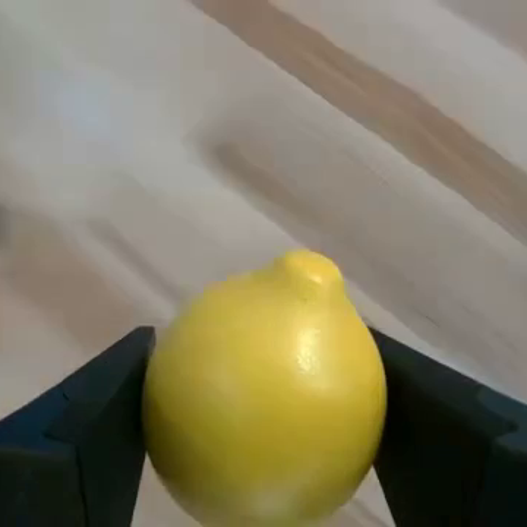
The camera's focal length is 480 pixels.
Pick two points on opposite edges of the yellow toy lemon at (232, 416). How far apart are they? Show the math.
True size ≈ 4.3 cm
Endpoints: (149, 453), (378, 354)
Size in pixels = √((378 − 149)² + (453 − 354)²) = 249 px
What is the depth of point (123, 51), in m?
0.184
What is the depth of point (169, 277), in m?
0.183
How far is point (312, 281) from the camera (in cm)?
8.2
